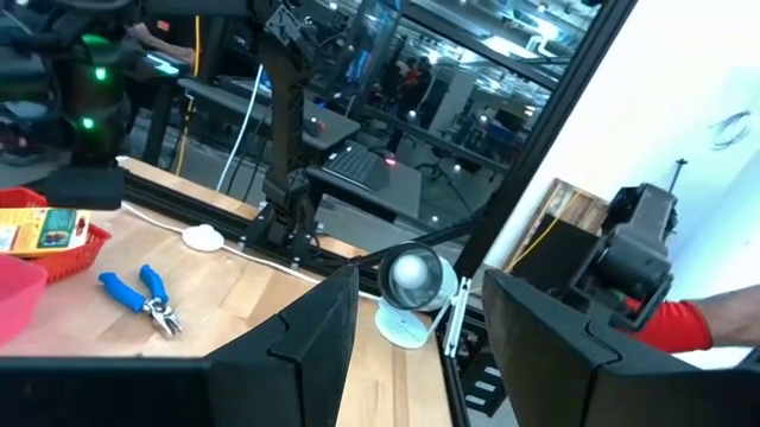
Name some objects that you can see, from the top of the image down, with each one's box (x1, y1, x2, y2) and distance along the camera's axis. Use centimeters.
- wooden board: [0, 160, 452, 427], 59.4 cm
- wooden board: [502, 179, 608, 272], 352.2 cm
- red plastic basket: [0, 187, 110, 285], 48.4 cm
- white round cable switch: [182, 224, 224, 253], 70.0 cm
- white desk lamp: [375, 242, 471, 357], 64.6 cm
- pink plastic bowl: [0, 255, 48, 345], 41.2 cm
- blue-handled pliers: [99, 265, 182, 338], 50.4 cm

